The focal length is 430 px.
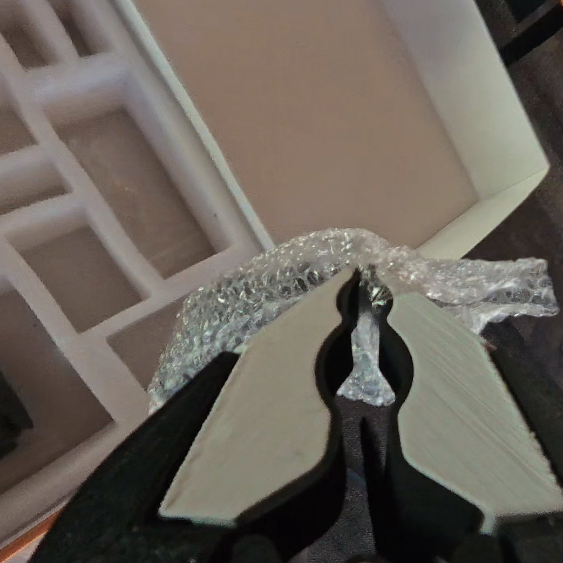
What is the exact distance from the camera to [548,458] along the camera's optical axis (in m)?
0.061

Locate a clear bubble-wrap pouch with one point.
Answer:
[290, 276]

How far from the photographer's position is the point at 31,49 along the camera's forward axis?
354 millimetres

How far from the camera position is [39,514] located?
28.6 centimetres

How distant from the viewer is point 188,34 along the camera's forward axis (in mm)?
363

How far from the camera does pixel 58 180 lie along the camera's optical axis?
1.089ft

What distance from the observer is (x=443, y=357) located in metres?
0.086

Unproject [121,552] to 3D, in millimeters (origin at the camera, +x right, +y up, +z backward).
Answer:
(-20, -37, -62)

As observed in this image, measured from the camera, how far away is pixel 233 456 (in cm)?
7.3

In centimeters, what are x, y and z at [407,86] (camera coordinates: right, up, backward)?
(14.6, 21.2, -47.7)

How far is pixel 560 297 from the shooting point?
159.2cm
